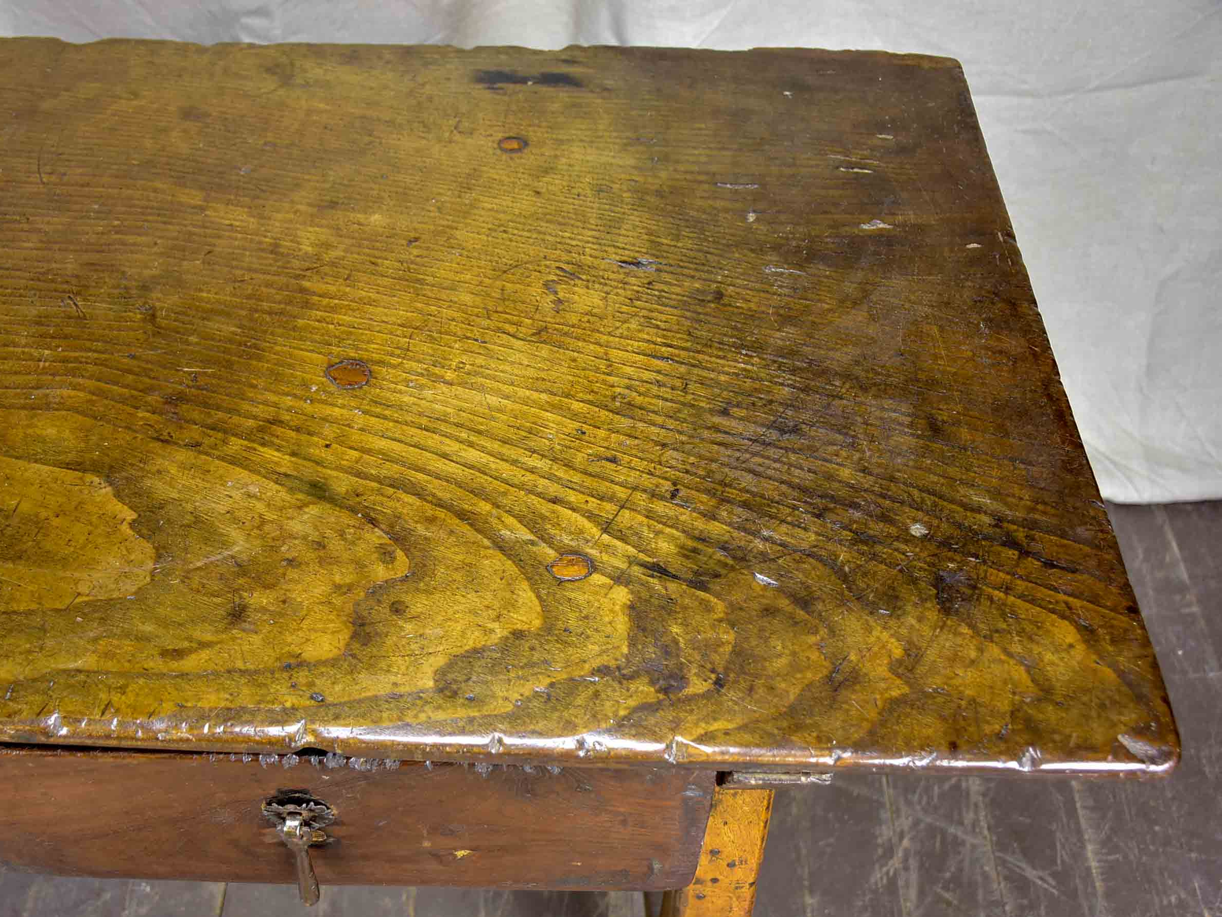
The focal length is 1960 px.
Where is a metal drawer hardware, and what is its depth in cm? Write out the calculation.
Pixel: (300, 832)
Edges: (292, 790), (314, 902)
Apparent size = √((314 - 292)² + (902 - 790)²) = 114 px
True size ≈ 7.5 cm
Distance = focal length × true size / apparent size = 1960 × 7.5 / 114 = 128.9 cm
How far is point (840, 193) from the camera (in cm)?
148.9
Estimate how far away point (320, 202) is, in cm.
148.3
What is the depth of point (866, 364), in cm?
135.6
